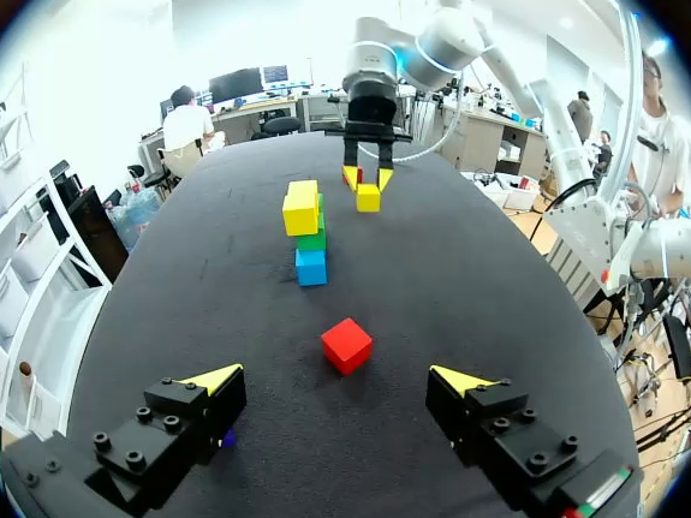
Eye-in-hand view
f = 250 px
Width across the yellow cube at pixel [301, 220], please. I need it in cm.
approximately 3.1 cm
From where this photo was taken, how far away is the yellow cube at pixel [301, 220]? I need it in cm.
approximately 23.2 cm
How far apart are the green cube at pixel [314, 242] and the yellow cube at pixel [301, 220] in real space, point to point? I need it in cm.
approximately 3.7 cm
